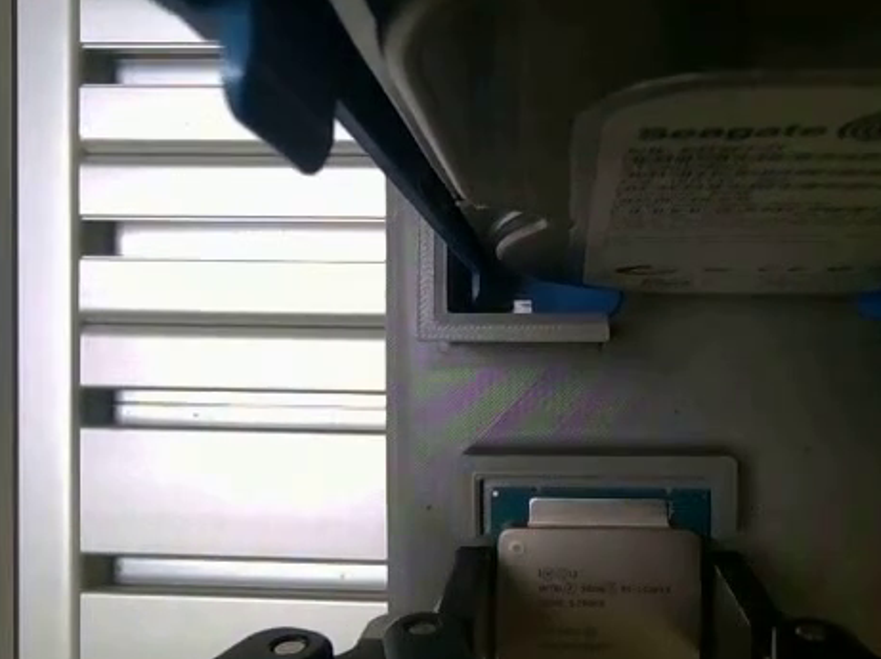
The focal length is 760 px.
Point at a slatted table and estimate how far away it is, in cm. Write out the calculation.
Location: (234, 488)
Edge pixels: (20, 343), (385, 343)
Size in the image = 385 − 20 = 365 px
Real size ≈ 8.9 cm
Distance = focal length × real size ÷ size in the image = 760 × 8.9 ÷ 365 = 18.5 cm
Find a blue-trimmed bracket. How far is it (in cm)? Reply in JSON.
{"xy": [291, 75], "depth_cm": 4.1}
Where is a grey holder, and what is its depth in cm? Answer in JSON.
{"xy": [557, 394], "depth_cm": 16.5}
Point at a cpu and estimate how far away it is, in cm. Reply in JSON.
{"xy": [599, 606], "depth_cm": 15.1}
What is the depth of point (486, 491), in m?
0.158
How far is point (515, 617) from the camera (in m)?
0.152
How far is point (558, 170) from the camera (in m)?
0.064
